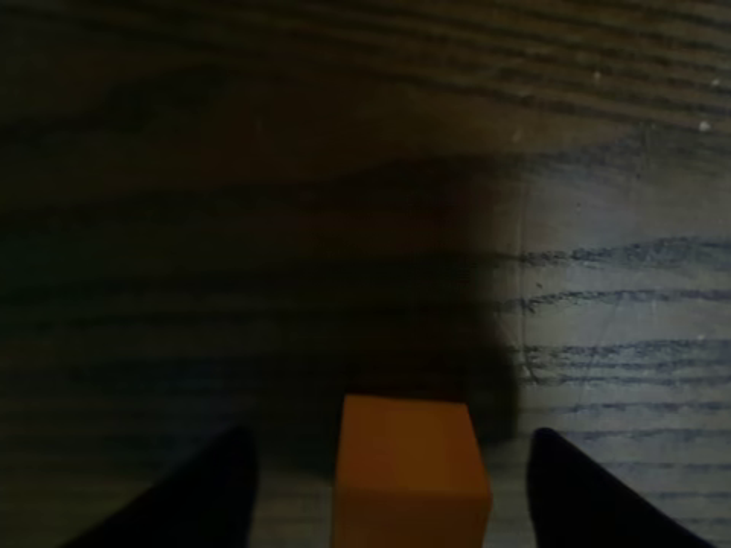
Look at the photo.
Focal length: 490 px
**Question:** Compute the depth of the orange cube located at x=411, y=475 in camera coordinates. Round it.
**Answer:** 7 centimetres

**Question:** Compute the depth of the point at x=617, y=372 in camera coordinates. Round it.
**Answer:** 9 centimetres

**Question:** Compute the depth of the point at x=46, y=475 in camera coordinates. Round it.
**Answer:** 11 centimetres

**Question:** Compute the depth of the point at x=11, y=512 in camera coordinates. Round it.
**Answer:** 11 centimetres

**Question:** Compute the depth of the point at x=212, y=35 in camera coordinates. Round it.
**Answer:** 8 centimetres

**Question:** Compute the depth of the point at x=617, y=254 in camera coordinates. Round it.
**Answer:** 9 centimetres

